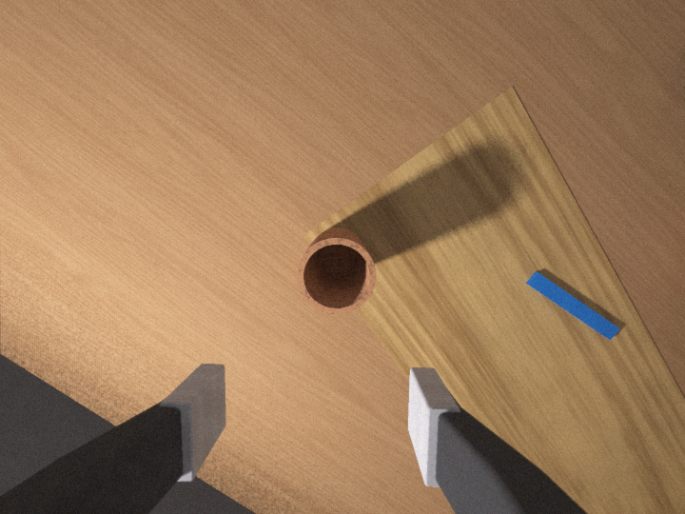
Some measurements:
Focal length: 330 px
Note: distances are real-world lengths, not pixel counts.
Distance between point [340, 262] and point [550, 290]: 187 millimeters
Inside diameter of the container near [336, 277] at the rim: 42 millimeters
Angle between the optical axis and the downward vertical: 12°
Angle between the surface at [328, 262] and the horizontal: 0°
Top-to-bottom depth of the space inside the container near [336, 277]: 75 millimeters
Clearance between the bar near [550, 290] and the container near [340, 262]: 148 millimeters
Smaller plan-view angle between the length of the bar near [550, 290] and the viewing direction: 55°
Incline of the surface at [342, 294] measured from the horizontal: 88°
